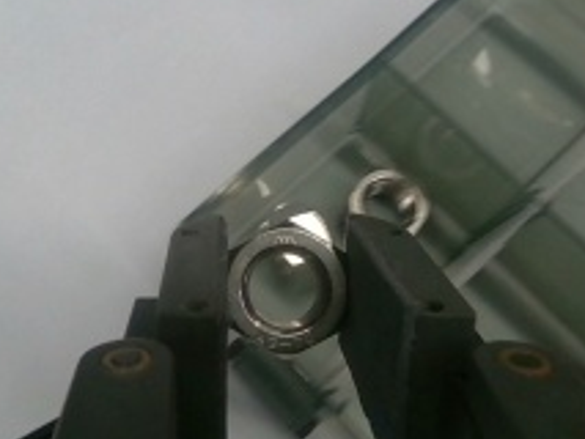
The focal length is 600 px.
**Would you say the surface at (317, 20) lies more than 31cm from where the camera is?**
no

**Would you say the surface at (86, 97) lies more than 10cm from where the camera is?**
yes

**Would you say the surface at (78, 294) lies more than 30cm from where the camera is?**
no

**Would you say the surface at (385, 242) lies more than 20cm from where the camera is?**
no

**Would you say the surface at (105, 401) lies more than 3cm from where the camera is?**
yes

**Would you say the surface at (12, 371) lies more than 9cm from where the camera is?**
yes

